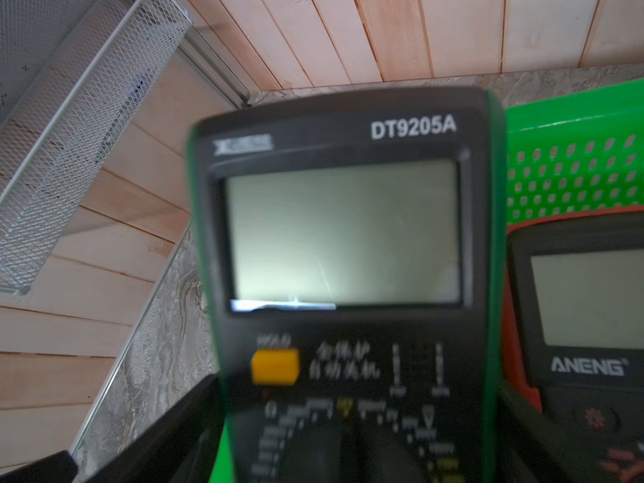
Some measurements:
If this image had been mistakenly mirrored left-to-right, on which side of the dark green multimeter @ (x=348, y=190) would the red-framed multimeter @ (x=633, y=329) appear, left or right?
left

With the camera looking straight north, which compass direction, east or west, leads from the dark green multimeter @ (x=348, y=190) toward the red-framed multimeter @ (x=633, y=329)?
east

